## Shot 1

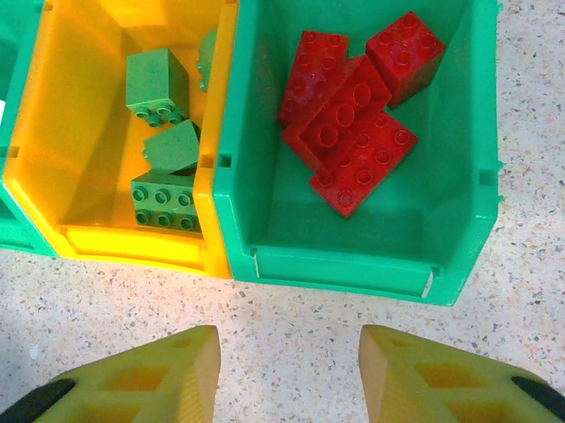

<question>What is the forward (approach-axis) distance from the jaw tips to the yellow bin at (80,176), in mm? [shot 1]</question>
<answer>144 mm</answer>
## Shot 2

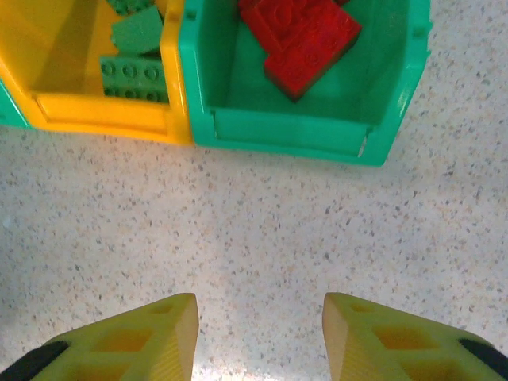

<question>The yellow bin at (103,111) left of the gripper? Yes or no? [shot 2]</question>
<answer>Yes</answer>
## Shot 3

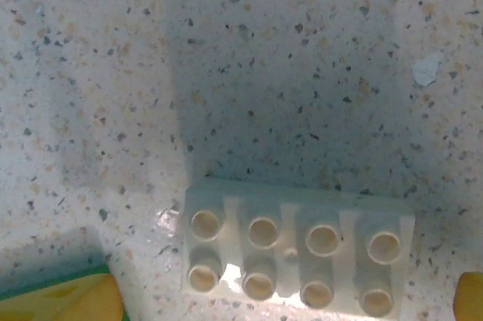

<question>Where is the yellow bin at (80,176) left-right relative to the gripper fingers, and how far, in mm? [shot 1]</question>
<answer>Left by 135 mm</answer>
